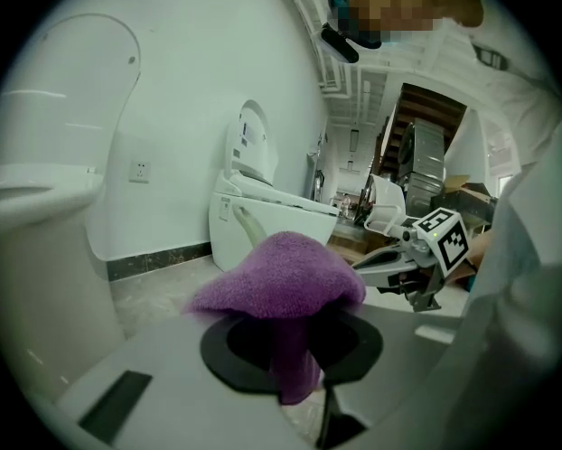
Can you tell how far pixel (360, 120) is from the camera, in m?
About 2.397m.

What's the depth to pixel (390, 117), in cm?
About 189.8cm.

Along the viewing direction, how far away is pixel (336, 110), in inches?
About 93.5in.

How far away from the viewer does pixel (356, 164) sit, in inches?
About 178.4in.

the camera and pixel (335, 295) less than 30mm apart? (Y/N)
N.

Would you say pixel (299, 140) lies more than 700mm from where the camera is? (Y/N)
Y.

